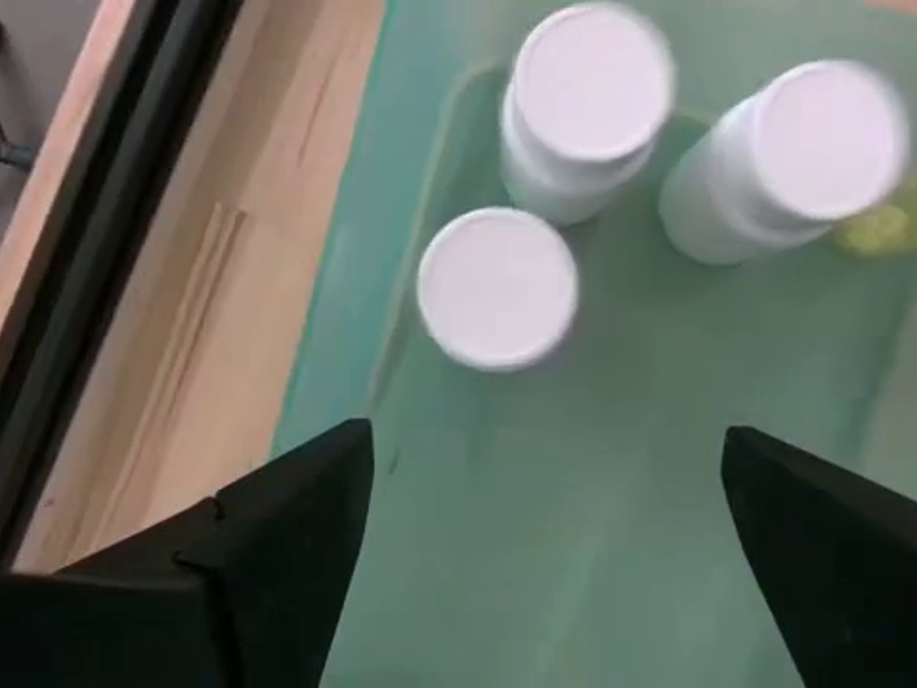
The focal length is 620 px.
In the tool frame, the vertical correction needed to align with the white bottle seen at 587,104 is 6.0 cm up.
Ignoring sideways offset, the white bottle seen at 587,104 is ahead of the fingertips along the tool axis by 5.1 cm.
